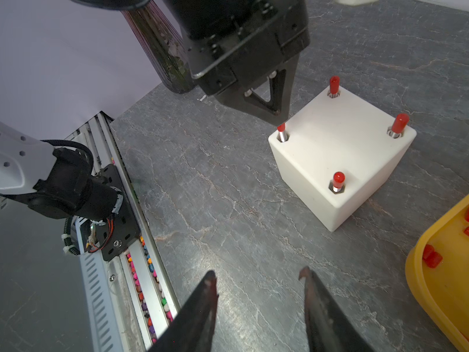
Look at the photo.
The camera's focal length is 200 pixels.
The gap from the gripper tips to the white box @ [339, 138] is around 165 millimetres.
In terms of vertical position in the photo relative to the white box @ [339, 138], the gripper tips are further down.
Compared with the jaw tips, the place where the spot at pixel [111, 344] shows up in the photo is lower.
